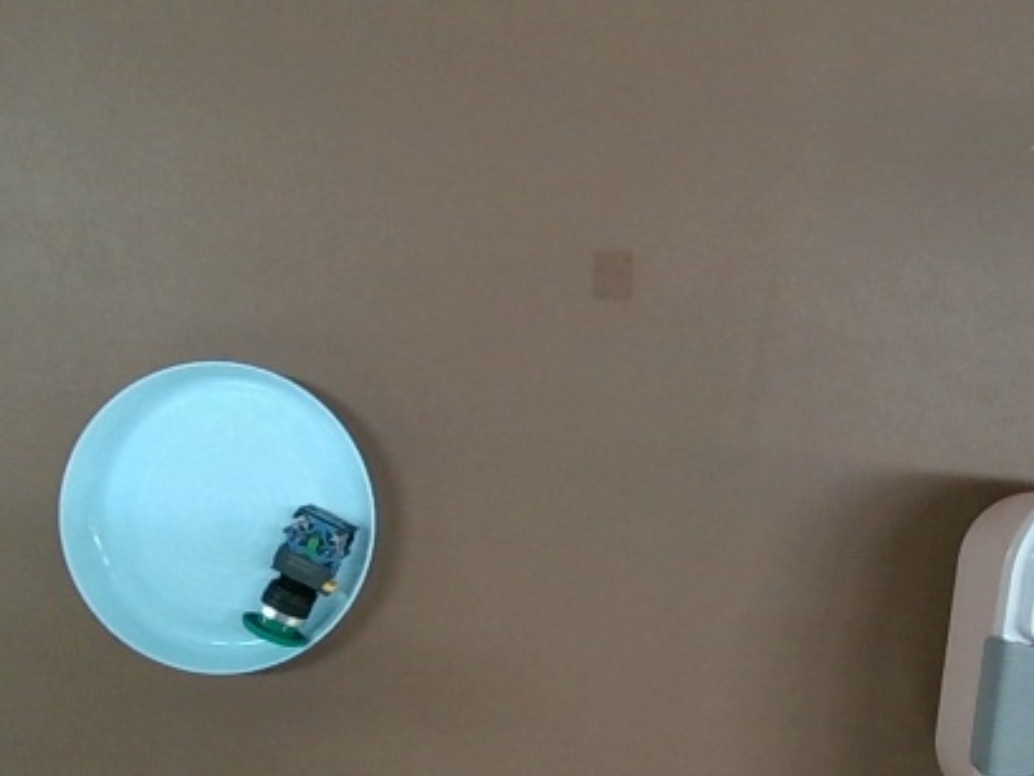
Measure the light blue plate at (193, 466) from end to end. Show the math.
True span ≈ 18.5 cm
Edges: (77, 448), (357, 588)
Span in the image = √((357 − 77)² + (588 − 448)²) = 313 px
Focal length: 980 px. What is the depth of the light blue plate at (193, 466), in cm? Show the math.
Depth = focal length × true span / span in the image = 980 × 18.5 / 313 = 57.9 cm
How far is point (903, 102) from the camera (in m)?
0.585
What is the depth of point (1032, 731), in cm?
44.5
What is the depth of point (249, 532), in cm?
59.0
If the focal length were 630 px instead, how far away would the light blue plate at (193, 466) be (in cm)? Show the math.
Depth = focal length × true span / span in the image = 630 × 18.5 / 313 = 37.2 cm
